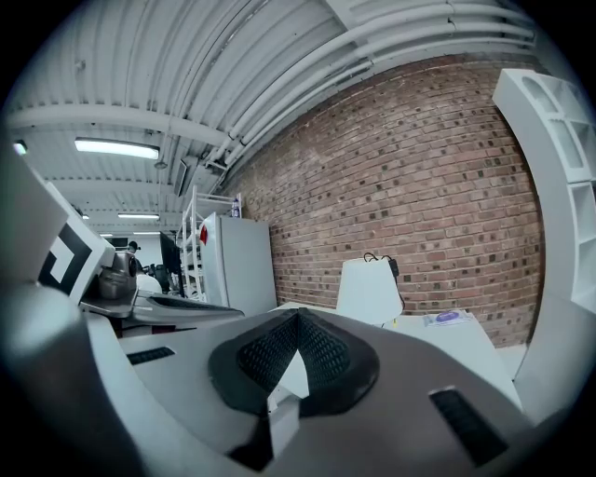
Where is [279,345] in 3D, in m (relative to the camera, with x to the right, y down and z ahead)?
(-0.012, 0.069, 0.078)

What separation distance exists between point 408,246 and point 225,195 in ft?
8.614

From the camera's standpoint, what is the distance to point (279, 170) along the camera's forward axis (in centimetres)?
138.1

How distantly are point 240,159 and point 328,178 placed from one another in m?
1.672

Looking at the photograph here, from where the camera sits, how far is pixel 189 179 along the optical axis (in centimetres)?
207.5

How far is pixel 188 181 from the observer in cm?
212.7

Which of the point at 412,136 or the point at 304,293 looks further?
the point at 304,293

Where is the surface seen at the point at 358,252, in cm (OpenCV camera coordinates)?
(40.4, 9.5, 89.3)

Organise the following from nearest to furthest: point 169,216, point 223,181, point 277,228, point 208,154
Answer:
1. point 277,228
2. point 208,154
3. point 223,181
4. point 169,216

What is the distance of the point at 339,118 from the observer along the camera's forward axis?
36.78 inches

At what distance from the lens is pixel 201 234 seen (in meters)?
1.096

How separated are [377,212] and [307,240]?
0.579 metres

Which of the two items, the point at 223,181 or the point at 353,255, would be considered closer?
the point at 353,255

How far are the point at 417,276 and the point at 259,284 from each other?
47.33 inches

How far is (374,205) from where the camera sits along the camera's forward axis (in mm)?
821

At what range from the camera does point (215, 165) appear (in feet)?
5.842

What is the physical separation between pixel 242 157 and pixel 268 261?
1.662 meters

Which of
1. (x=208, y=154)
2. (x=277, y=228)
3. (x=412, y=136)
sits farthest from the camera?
(x=208, y=154)

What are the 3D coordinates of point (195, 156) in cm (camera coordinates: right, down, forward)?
(-170.5, -136.5, 181.6)

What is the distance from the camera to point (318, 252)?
1.097 meters

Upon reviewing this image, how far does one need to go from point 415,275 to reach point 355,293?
0.602m

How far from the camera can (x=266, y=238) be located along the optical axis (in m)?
1.364

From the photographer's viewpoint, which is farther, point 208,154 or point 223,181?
point 223,181
